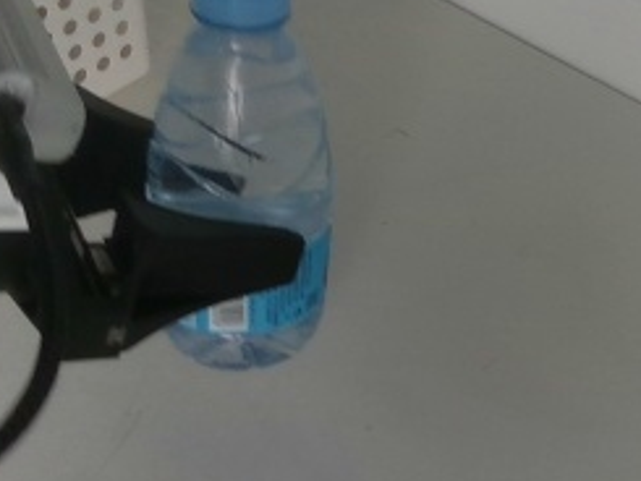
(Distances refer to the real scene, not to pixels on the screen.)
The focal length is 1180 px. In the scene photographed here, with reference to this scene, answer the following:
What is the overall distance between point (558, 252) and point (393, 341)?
0.346 feet

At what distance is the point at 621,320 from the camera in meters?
0.567

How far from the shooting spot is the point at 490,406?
532 mm

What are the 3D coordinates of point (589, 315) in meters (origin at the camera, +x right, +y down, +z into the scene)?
(0.132, 0.037, 0.571)

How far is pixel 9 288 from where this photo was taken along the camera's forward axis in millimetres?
377

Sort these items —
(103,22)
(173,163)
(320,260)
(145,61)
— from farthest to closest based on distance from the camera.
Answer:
(145,61) > (103,22) > (320,260) > (173,163)

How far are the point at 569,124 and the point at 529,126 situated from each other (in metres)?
0.024

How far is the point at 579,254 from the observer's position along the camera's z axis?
602 mm

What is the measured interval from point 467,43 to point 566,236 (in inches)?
7.28

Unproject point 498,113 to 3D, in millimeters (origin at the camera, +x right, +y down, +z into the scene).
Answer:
(104, -75, 690)

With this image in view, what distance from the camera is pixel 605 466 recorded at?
0.504m

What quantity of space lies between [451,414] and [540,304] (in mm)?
84

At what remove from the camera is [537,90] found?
27.83 inches

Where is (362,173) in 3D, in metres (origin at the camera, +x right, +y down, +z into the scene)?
(0.023, -0.037, 0.656)

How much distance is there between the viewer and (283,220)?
45.7 cm

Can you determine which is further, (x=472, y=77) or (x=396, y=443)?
(x=472, y=77)

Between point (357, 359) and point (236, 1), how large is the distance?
0.204 metres

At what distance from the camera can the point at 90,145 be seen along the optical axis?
451 millimetres

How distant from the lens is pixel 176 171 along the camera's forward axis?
434 mm

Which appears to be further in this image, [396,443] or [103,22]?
[103,22]

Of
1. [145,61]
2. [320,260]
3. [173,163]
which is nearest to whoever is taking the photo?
[173,163]

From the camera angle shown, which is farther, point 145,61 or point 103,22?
point 145,61

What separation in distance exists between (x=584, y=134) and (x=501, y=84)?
6.6 centimetres
